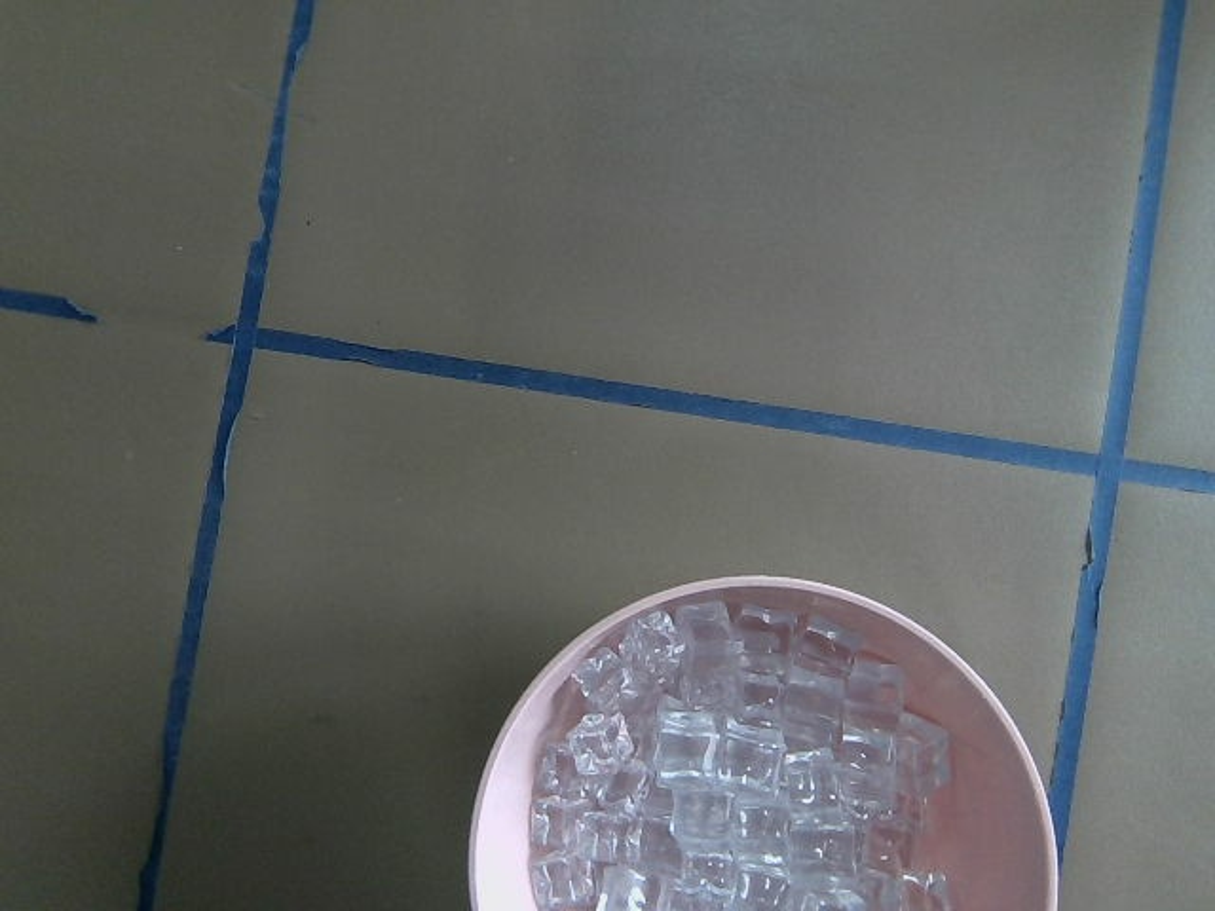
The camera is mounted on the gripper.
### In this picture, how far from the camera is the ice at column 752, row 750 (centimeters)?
That's 34.6 centimeters.

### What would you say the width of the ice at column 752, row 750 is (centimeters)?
My estimate is 2.4 centimeters.

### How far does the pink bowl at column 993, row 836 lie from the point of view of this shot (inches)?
Maybe 12.8 inches.

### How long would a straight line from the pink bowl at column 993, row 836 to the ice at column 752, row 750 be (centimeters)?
Best guess: 9.2 centimeters.

